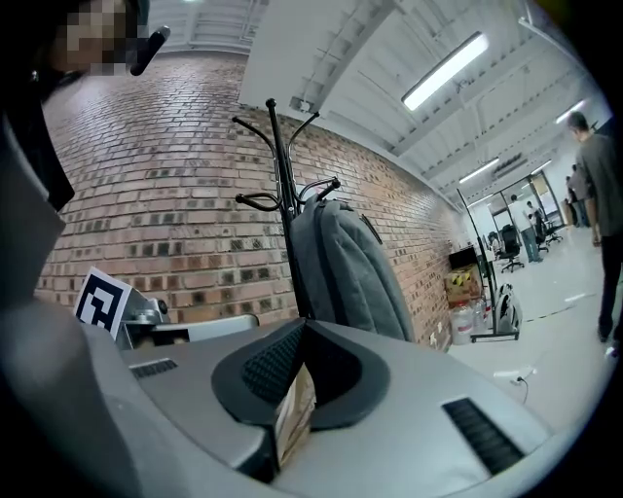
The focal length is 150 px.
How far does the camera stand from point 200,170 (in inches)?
21.12

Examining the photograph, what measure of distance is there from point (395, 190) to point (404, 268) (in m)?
0.870

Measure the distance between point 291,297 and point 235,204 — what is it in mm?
453

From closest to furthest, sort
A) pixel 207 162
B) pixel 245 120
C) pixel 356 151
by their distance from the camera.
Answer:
pixel 207 162
pixel 245 120
pixel 356 151

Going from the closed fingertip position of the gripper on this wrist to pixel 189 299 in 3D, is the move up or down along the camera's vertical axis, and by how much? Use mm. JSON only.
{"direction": "down", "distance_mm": 120}

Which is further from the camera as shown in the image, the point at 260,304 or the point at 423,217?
the point at 423,217

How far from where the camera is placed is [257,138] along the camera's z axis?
0.735 m

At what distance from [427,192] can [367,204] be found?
214.1 cm

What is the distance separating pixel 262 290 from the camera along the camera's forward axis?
20.69 inches

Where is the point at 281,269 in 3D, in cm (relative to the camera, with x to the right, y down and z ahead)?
(-11.1, 8.9, 58.5)

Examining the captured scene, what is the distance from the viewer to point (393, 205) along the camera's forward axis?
4.012 ft

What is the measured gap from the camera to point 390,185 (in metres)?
1.334

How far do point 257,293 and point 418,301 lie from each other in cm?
121.4

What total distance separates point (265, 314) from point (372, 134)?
2298 millimetres

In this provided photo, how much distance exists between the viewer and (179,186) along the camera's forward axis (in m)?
0.478

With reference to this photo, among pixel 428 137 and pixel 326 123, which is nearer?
pixel 326 123

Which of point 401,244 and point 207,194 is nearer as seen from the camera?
point 207,194

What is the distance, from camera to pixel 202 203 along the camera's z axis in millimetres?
511

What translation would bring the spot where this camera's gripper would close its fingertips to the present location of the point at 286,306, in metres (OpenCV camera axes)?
(-0.081, 0.178, 0.440)

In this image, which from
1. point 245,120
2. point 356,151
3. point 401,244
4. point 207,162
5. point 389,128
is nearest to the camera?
point 207,162

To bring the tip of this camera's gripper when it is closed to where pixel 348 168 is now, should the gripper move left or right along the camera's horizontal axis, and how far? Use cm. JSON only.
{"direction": "right", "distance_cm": 30.7}

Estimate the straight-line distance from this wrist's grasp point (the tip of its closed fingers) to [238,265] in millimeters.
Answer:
482

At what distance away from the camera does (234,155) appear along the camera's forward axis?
2.088ft

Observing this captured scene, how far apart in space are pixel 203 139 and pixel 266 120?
483mm

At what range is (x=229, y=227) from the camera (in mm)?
537

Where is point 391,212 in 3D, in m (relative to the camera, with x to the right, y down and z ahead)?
(0.717, -0.308, 1.161)

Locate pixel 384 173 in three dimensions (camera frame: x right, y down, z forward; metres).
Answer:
(0.806, -0.793, 1.367)
